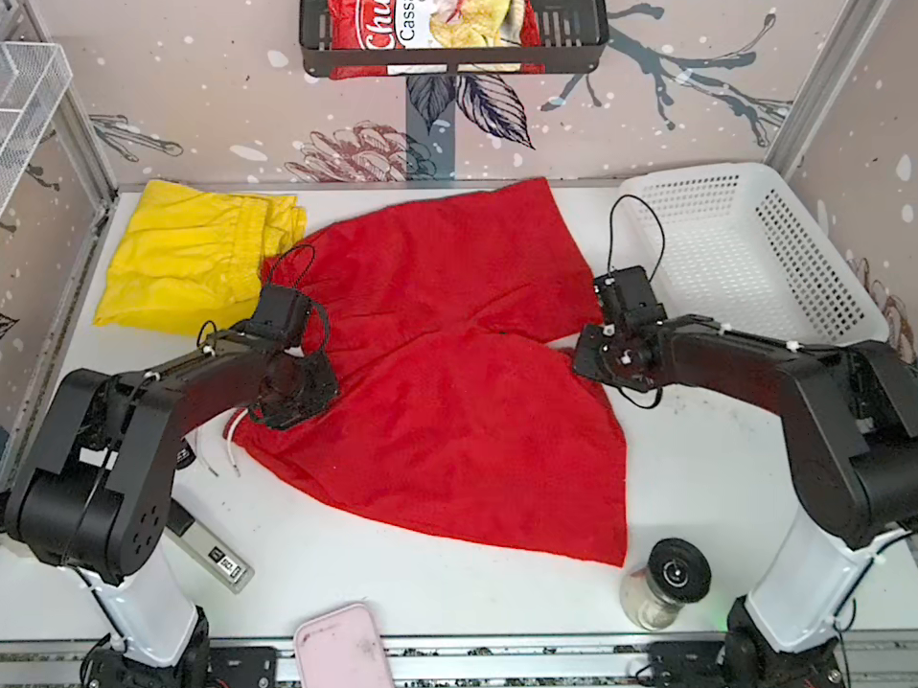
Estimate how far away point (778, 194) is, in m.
1.10
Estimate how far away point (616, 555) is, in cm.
81.9
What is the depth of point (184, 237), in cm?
115.3
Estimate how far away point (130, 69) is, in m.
1.12
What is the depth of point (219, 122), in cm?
119.8
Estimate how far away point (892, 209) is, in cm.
95.0
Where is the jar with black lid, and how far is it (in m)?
(674, 574), 0.713 m
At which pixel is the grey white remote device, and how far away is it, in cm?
(201, 545), 80.5 cm
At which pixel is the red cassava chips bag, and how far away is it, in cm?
(403, 4), 91.4 cm
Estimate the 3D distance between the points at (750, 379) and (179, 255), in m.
0.84
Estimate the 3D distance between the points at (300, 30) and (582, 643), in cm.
81.3
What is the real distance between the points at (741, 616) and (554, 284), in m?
0.52
